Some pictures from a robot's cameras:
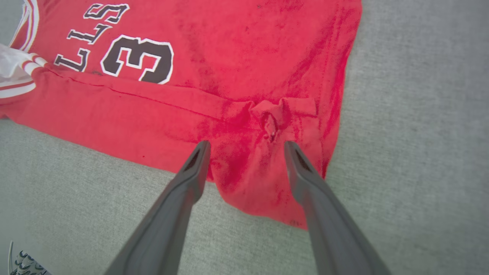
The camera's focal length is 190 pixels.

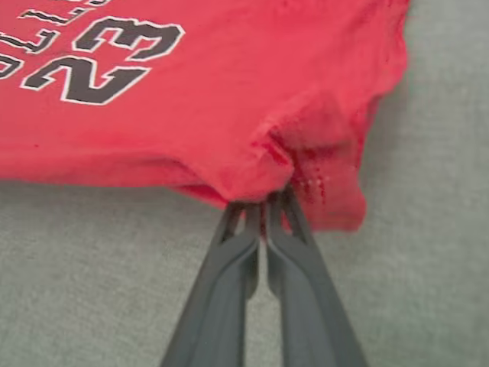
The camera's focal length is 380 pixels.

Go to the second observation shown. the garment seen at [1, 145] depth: 7.6 in
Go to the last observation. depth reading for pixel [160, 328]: 6.5 in
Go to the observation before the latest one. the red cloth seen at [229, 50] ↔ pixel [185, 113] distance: 2.5 in
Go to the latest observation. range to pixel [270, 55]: 9.0 in
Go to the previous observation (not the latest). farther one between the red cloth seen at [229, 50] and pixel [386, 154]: the red cloth seen at [229, 50]
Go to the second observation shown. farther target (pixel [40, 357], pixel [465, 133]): pixel [465, 133]
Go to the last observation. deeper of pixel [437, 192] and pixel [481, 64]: pixel [481, 64]
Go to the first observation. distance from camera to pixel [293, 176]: 3.5 in
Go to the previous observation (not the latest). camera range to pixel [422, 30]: 5.1 in
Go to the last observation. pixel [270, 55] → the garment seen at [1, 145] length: 6.2 in
